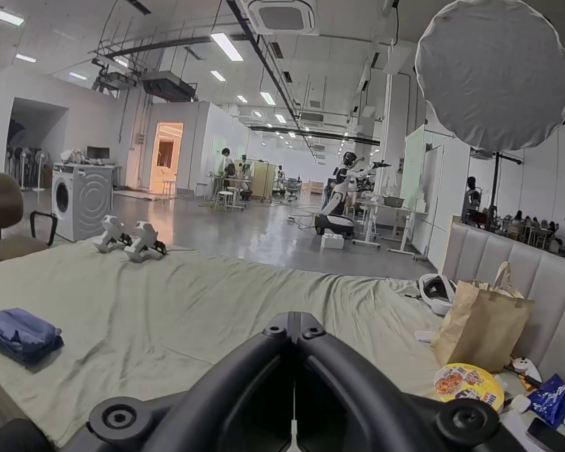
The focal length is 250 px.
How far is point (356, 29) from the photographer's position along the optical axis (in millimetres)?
4948

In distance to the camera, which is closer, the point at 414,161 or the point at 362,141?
the point at 414,161

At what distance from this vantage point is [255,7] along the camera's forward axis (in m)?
2.574

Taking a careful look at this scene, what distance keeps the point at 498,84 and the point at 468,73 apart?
159 millimetres

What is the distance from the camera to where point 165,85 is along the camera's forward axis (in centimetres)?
595.4

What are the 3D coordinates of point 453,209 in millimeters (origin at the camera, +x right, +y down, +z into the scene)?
(2046, -173, 2561)

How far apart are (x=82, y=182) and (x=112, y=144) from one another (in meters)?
5.829

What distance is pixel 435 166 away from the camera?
3407mm

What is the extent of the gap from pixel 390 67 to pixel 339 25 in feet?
7.090

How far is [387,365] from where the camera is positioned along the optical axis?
1.899ft

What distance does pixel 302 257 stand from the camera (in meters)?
3.173

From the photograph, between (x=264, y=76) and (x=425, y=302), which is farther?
(x=264, y=76)

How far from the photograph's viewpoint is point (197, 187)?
23.636 ft

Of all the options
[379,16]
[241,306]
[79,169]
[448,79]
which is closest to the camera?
[241,306]

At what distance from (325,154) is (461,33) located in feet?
22.116

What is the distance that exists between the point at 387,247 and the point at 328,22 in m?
5.612

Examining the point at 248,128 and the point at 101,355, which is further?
the point at 248,128

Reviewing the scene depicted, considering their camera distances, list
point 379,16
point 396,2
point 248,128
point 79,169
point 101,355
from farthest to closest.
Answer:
point 248,128, point 379,16, point 396,2, point 79,169, point 101,355

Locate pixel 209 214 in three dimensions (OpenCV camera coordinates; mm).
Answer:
(-1529, -221, 5119)

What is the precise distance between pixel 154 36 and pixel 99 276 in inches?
321.38

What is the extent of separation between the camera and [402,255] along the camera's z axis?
3.708 meters

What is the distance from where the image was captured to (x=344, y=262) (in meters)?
3.127

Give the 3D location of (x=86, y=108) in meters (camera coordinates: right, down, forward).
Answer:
(-5.641, -3.222, 5.261)
